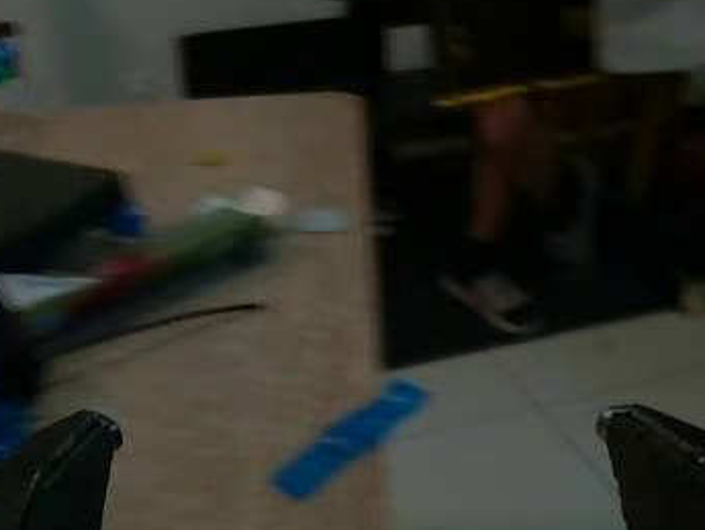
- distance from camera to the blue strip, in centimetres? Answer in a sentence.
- It's about 31.4 cm away.
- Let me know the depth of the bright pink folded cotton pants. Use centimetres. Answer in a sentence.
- This photo doesn't show any bright pink folded cotton pants.
